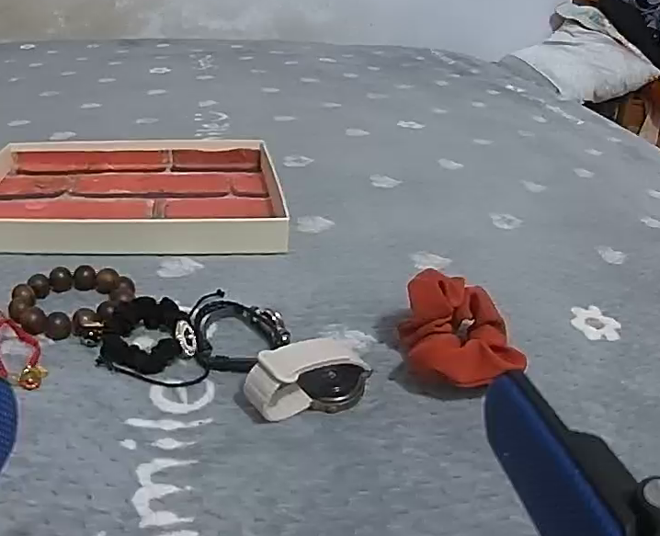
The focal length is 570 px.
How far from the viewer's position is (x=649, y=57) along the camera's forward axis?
1.607 metres

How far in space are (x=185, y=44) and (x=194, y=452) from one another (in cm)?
146.9

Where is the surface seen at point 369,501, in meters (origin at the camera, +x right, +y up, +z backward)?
(0.024, -0.122, -0.278)

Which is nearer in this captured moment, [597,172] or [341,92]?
[597,172]

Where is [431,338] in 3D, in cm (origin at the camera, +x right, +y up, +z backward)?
(6.4, -4.5, -35.0)

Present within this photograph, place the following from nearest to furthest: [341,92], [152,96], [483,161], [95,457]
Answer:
[95,457] → [483,161] → [152,96] → [341,92]

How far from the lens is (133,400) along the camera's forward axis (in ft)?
1.039

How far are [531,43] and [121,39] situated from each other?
143.3cm

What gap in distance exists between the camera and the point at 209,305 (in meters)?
0.396

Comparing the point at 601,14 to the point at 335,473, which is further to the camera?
the point at 601,14

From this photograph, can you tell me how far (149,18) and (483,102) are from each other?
3.507 ft

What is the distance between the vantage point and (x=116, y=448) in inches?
11.06

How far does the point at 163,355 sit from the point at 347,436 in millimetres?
123

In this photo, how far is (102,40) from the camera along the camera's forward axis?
4.985 feet

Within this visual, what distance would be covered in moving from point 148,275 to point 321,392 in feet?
0.641

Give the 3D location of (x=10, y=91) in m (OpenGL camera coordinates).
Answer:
(-0.648, 0.354, -0.984)

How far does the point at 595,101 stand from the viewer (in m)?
1.560

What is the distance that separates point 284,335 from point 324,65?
111.0cm

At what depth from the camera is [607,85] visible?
1.540 metres

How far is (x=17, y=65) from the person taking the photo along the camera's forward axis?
1204 mm

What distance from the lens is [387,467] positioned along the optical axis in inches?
11.81

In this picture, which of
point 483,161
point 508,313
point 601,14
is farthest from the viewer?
point 601,14

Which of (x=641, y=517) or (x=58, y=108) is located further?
(x=58, y=108)
